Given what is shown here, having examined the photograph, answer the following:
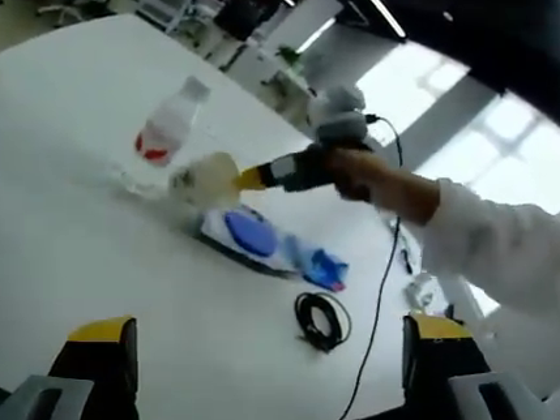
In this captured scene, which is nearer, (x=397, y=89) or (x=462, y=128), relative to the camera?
(x=462, y=128)

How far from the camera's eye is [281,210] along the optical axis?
62.0cm

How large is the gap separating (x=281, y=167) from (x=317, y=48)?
6.15 metres

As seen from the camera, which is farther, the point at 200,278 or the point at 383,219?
the point at 383,219

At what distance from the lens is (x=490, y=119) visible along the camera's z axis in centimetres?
225.3

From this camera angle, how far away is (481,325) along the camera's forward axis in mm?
1675

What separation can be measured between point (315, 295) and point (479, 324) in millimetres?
2137

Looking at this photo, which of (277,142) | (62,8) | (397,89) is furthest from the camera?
(397,89)

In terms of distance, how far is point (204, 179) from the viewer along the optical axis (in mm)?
335

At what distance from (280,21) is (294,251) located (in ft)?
18.30

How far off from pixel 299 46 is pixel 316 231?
5.47 m

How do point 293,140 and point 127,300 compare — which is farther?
point 293,140

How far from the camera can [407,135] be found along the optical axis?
10.054 feet

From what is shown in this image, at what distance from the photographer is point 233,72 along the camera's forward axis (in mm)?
2886

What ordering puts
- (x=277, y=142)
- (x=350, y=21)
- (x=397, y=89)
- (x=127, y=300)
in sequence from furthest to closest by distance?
(x=350, y=21) → (x=397, y=89) → (x=277, y=142) → (x=127, y=300)

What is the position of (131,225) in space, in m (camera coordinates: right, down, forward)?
(-0.180, 0.019, 0.301)

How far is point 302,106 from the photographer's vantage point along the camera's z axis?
359.6cm

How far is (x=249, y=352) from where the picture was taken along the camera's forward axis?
0.31 meters

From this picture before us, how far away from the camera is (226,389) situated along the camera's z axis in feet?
0.83

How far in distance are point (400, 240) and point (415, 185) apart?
131.7 centimetres

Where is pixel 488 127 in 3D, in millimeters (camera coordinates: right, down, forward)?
(2264, -862, 2248)

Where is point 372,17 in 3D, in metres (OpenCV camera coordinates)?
(1.861, -3.671, 4.171)

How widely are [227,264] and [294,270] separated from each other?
139mm
